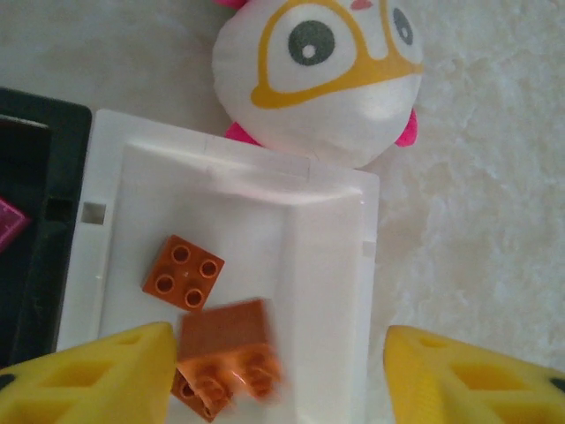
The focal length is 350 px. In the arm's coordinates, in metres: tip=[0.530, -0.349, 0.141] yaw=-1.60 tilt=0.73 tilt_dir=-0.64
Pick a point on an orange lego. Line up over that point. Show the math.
Orange lego: at (181, 390)
Where the gripper would land: (243, 324)
Offset right in the picture: about -0.005 m
Offset up in the picture: about -0.043 m
Picture right, in the arm's axes = (cos(yaw), sin(yaw)) = (cos(-1.60), sin(-1.60)) = (-0.029, -1.000)
Picture up, in the arm's axes = (-sin(yaw), cos(yaw)) = (1.000, -0.029)
Move = offset right * picture right + offset up * picture up = -0.005 * (-0.029, -1.000) + (-0.043) * (1.000, -0.029) = (-0.043, 0.006) m
Goal = tip + move = (0.530, -0.349) + (-0.043, 0.006) = (0.487, -0.343) m
Distance to move = sqrt((-0.043)^2 + 0.006^2) = 0.043 m
Lined up before moving (within 0.02 m)? 0.043 >= 0.02, so no
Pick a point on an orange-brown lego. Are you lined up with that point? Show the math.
Orange-brown lego: at (183, 276)
Where the gripper would land: (243, 324)
Offset right in the picture: about -0.005 m
Offset up in the picture: about 0.013 m
Picture right, in the arm's axes = (cos(yaw), sin(yaw)) = (cos(-1.60), sin(-1.60)) = (-0.029, -1.000)
Picture up, in the arm's axes = (-sin(yaw), cos(yaw)) = (1.000, -0.029)
Move = offset right * picture right + offset up * picture up = -0.005 * (-0.029, -1.000) + 0.013 * (1.000, -0.029) = (0.013, 0.005) m
Goal = tip + move = (0.530, -0.349) + (0.013, 0.005) = (0.543, -0.344) m
Distance to move = sqrt(0.013^2 + 0.005^2) = 0.014 m
Lined up (within 0.02 m)? 0.014 < 0.02, so yes
